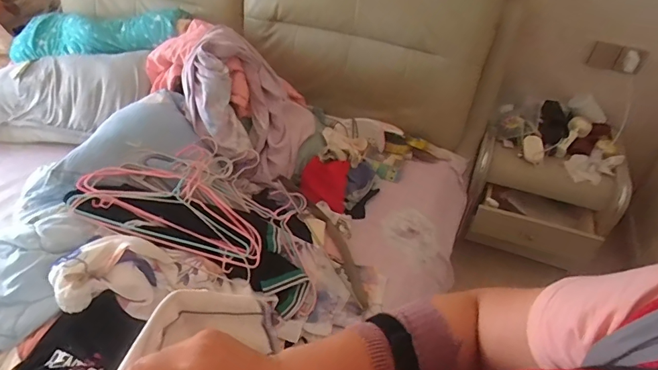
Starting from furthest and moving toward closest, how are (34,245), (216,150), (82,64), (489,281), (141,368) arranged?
(489,281)
(82,64)
(216,150)
(34,245)
(141,368)

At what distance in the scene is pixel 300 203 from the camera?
3.693ft

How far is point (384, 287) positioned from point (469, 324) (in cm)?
73.1

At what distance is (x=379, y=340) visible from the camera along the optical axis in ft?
1.23

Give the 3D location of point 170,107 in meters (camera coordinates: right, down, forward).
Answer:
(-0.447, -0.220, 1.189)

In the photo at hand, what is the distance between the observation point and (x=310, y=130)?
1340 mm

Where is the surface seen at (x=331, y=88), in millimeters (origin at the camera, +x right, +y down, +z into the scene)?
(8, -383, 1672)

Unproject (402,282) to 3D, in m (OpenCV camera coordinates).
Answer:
(0.197, 0.261, 1.139)

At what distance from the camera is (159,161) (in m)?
1.05

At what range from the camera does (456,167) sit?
1486 mm

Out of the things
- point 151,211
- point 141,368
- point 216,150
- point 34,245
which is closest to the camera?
point 141,368

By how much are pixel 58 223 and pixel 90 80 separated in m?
0.69

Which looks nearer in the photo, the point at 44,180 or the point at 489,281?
the point at 44,180

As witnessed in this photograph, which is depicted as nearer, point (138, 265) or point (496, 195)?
point (138, 265)

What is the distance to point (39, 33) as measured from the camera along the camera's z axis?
5.360ft

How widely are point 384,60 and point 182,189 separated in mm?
830

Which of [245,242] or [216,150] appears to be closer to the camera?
[245,242]

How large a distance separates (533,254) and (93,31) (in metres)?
1.75

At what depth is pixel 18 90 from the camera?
4.517 feet

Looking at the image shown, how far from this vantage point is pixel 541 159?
4.885 feet

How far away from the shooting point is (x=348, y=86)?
164.9cm

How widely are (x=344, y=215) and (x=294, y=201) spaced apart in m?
0.18

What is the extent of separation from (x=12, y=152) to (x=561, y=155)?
1843 mm
